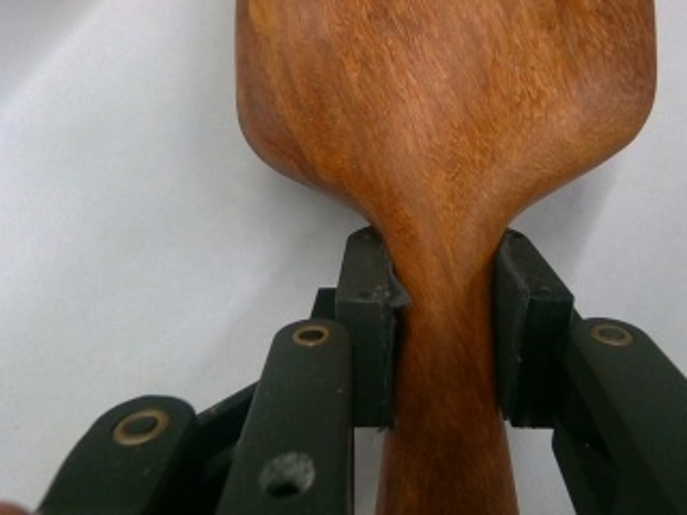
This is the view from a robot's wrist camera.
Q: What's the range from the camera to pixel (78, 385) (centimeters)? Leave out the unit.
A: 11.4
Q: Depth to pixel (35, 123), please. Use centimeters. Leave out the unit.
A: 13.2
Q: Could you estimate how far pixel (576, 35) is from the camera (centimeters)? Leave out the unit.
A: 7.5
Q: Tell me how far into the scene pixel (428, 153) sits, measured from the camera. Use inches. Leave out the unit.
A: 3.0
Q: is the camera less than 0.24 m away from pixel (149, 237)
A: yes
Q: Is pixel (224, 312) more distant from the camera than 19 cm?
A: no
